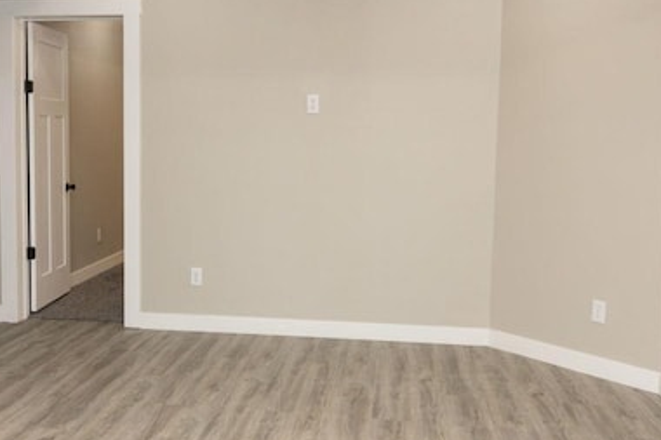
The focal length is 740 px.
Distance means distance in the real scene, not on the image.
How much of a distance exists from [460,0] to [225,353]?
2.59 m

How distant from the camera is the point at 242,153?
15.8ft

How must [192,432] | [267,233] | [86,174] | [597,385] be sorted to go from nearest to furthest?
[192,432] → [597,385] → [267,233] → [86,174]

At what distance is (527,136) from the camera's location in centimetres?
450

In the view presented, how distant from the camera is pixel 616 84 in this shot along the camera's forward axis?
4076 mm

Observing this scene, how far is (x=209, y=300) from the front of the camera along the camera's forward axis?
4928 millimetres

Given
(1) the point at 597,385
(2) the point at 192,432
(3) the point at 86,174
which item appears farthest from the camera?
(3) the point at 86,174

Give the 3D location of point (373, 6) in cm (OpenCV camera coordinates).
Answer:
(26, -134, 466)

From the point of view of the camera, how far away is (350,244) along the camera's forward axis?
15.9 feet

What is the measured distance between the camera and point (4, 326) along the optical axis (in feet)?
15.9

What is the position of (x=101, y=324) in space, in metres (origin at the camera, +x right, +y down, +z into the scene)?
(-1.57, 0.72, 4.98)

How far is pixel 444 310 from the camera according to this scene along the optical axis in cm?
483

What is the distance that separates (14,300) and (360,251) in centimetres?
240

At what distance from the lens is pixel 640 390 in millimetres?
4058

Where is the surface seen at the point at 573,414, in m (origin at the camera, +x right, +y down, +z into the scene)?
(1.14, 0.92, 3.69)

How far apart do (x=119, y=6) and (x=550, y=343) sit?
339 cm

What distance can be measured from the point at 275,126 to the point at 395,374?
1.73m

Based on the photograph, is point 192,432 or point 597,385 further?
point 597,385

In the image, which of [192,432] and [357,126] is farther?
[357,126]

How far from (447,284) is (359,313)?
0.59 meters

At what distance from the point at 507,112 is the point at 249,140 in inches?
63.3

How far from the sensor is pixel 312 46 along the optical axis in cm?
471

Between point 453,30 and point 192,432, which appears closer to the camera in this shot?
point 192,432
